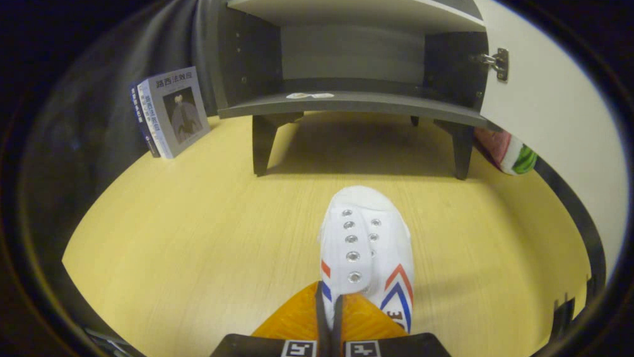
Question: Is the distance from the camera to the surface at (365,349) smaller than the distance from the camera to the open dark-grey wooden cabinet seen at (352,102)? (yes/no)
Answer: yes

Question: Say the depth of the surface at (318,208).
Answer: About 24.6 centimeters from the camera.

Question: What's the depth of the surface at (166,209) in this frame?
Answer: Somewhere near 25.8 centimeters.

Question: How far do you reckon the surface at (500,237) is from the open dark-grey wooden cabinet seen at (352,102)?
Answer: I get 26.8 centimeters.

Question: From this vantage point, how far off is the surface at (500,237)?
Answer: 18.0 centimeters.

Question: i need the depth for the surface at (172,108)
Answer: The depth is 35.8 centimeters.

